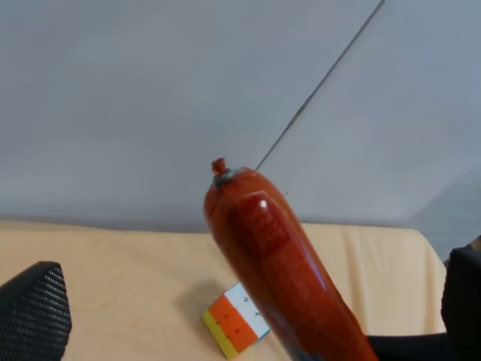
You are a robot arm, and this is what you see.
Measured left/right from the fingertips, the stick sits 0.008 m right.
